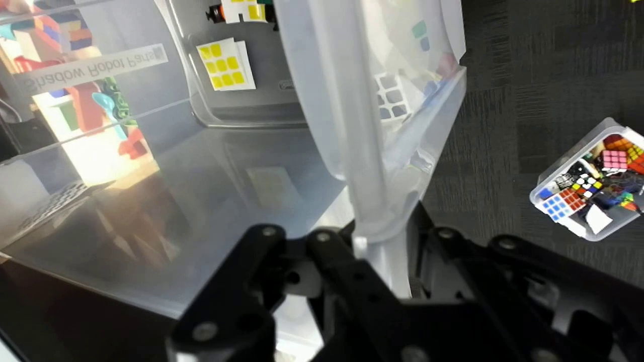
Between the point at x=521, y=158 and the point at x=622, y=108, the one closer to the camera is the point at x=622, y=108.
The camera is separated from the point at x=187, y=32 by 44 cm.
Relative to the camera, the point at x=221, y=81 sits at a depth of 45 cm.
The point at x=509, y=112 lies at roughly 124 cm from the camera.
